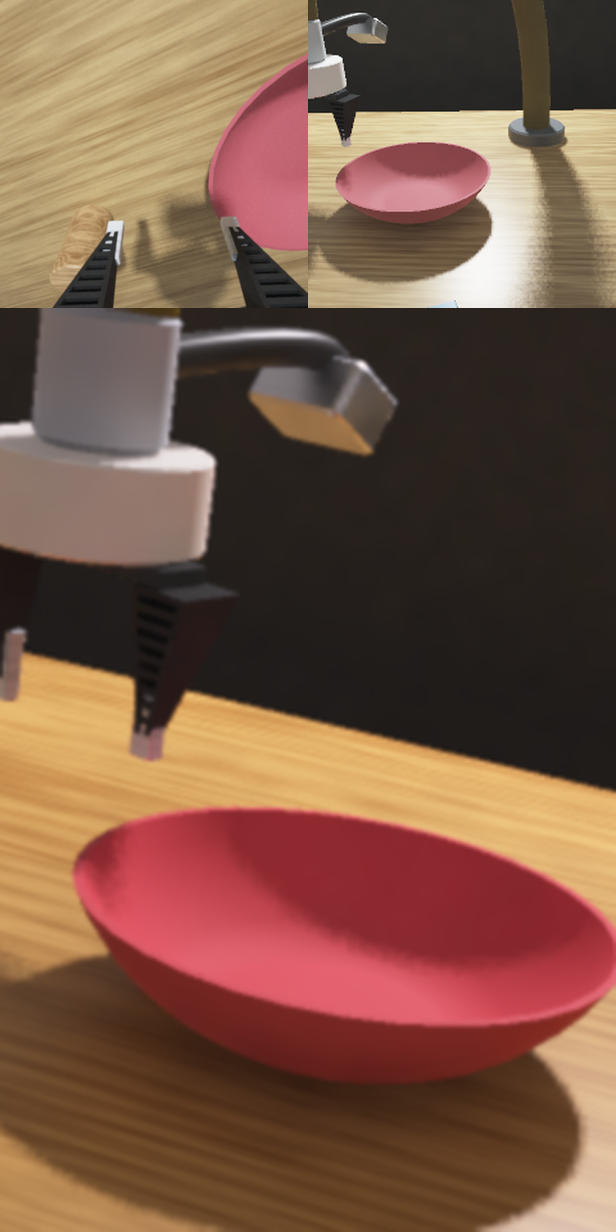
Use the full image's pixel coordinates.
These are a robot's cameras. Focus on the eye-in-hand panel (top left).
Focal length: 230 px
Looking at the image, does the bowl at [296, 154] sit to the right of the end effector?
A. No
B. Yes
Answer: B.
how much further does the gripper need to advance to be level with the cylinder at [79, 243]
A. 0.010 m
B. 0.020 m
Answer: B.
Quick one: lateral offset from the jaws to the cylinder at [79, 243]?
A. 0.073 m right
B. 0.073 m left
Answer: B.
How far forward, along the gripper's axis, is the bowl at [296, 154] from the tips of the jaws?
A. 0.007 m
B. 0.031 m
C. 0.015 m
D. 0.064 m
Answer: D.
